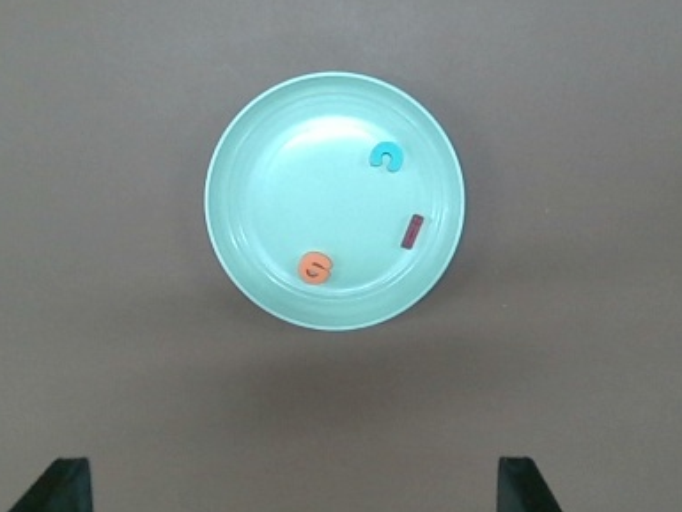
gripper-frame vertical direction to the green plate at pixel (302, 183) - up
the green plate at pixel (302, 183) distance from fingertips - 0.387 m
